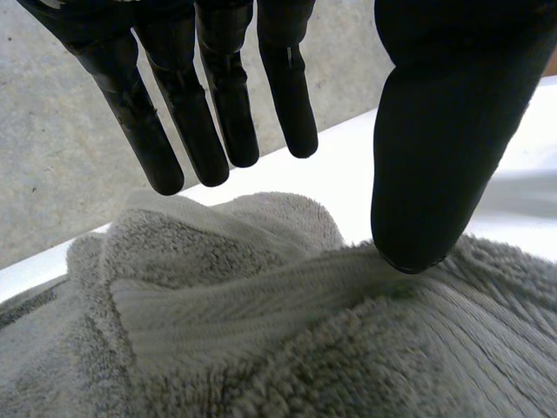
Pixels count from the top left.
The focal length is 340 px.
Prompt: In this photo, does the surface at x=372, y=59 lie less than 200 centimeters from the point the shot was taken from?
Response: yes

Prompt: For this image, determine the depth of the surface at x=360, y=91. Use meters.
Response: 0.88 meters

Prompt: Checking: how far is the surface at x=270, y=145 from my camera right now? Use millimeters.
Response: 771 millimeters

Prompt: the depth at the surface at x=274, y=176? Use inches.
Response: 25 inches

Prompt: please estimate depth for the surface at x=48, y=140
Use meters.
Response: 0.56 meters

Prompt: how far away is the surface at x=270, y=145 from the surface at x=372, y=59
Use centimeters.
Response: 38 centimeters

